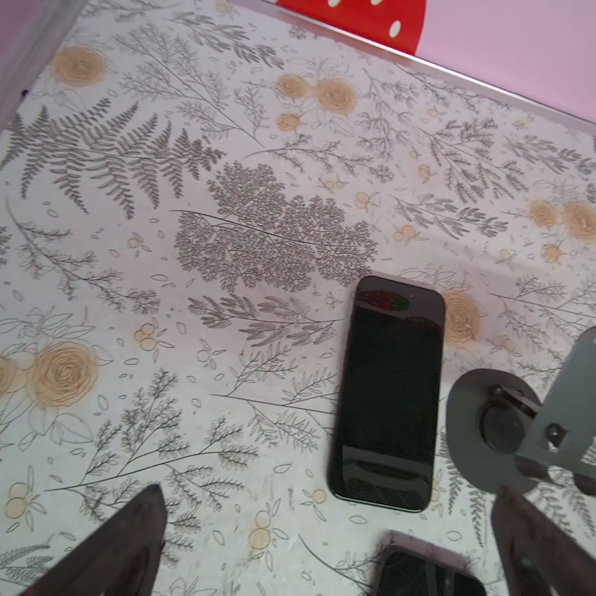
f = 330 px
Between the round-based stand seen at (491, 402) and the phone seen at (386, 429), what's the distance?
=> 84 mm
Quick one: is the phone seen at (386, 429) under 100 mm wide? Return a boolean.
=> True
